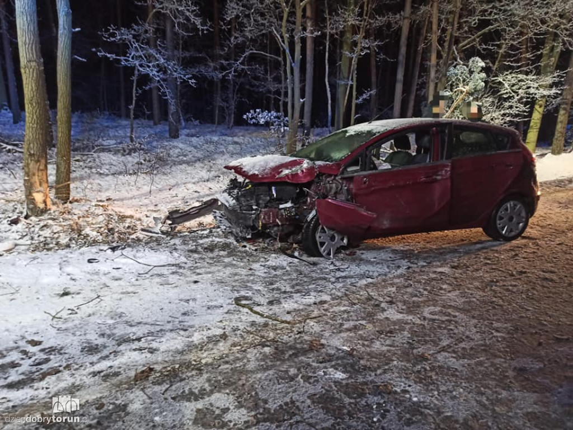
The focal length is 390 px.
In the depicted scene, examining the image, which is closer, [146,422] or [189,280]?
[146,422]

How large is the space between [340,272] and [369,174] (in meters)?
1.39

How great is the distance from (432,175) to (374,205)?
101 centimetres

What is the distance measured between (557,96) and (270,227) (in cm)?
1806

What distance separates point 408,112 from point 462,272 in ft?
61.1

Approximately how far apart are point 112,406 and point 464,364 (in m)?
2.62

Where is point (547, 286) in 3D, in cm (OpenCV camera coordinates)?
(305, 84, 453)

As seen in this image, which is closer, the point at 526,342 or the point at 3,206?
the point at 526,342

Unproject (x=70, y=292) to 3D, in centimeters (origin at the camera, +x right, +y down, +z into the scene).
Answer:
(-243, 87, 436)

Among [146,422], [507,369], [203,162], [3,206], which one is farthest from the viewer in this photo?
[203,162]

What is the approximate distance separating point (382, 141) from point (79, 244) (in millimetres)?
4759

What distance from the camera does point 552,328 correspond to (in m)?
3.63

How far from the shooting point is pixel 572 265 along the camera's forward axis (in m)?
5.19

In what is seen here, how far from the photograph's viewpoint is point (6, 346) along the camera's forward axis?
3.28 metres

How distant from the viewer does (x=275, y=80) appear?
88.1 feet

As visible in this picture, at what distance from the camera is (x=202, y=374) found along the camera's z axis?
115 inches

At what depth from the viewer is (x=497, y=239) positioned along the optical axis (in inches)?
244

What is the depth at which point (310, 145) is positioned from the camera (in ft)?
21.5

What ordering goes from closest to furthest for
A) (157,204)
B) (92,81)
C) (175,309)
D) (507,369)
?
1. (507,369)
2. (175,309)
3. (157,204)
4. (92,81)

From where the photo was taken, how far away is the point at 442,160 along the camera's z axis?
5.62 m

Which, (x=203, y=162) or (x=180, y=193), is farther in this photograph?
(x=203, y=162)

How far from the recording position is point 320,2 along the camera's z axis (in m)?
20.2

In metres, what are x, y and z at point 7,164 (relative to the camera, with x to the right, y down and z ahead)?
(-8.29, -1.49, 11.50)
